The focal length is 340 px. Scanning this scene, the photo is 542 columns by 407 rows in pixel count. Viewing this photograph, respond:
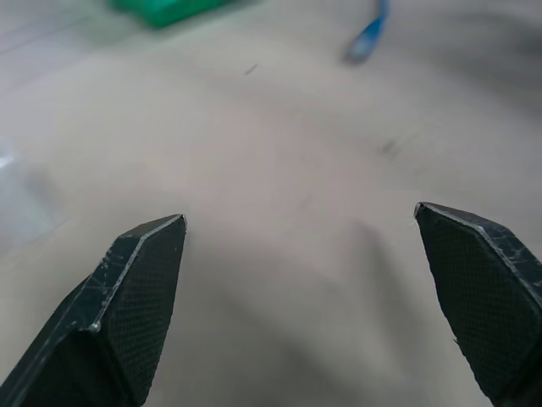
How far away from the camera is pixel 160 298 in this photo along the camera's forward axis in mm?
79

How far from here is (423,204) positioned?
98 millimetres

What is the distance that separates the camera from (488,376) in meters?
0.068

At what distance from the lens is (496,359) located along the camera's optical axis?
0.215ft

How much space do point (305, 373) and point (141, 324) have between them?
1.96 inches

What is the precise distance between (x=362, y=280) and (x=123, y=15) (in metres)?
0.245

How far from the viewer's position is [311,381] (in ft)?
0.302

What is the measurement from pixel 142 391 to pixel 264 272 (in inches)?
2.10

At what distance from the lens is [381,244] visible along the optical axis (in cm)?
11.9

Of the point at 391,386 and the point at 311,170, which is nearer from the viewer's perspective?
the point at 391,386

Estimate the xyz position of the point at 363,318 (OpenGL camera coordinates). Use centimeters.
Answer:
(2.9, -3.5, -10.3)

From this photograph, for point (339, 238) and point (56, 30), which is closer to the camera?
point (339, 238)

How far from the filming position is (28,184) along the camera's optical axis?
0.450 feet

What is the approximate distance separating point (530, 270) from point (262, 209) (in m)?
0.086

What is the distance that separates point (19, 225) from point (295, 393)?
117 mm

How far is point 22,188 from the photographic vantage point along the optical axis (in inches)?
5.33

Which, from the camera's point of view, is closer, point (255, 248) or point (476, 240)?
point (476, 240)

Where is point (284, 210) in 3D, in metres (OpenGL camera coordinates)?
(0.005, -0.002, -0.130)

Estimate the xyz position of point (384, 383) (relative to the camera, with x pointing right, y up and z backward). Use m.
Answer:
(0.031, -0.049, -0.090)

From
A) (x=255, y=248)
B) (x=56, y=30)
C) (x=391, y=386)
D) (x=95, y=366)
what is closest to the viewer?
(x=95, y=366)

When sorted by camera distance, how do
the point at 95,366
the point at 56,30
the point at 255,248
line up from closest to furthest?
1. the point at 95,366
2. the point at 255,248
3. the point at 56,30

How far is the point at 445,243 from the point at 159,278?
0.236ft

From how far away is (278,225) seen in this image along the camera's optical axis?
0.125 metres
